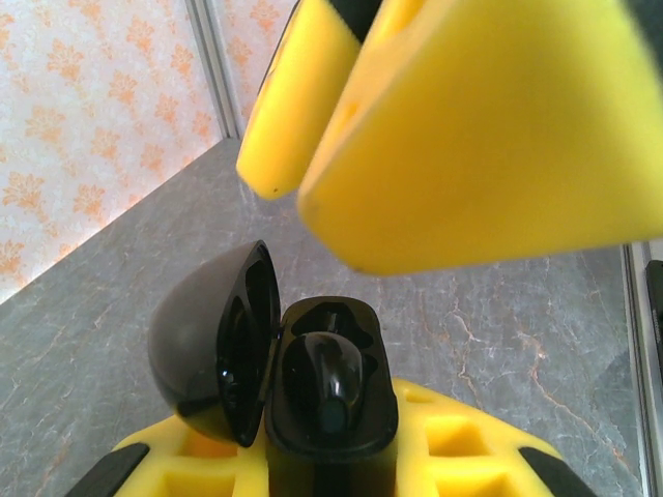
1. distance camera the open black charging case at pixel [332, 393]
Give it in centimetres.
approximately 5.8 centimetres
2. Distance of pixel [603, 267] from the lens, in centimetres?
approximately 47.2 centimetres
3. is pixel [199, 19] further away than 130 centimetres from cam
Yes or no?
no
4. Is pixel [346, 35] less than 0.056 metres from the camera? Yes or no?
no
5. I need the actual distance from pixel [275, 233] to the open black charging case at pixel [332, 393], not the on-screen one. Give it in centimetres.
approximately 53.2 centimetres
